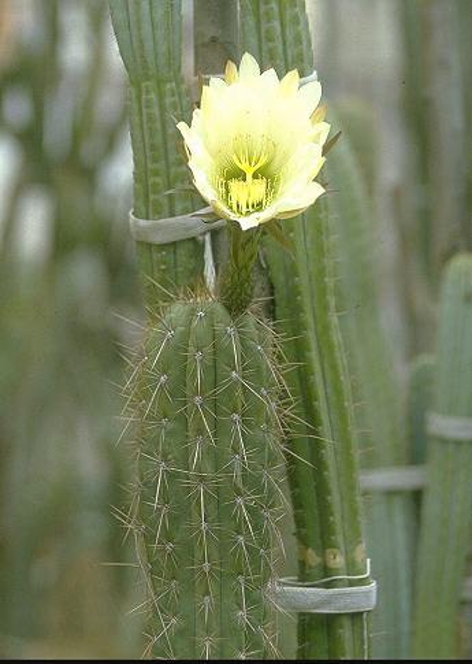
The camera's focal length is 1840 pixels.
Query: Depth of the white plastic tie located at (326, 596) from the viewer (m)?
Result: 1.58
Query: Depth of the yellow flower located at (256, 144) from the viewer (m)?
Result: 1.40
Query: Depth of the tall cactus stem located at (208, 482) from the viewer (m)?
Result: 1.42
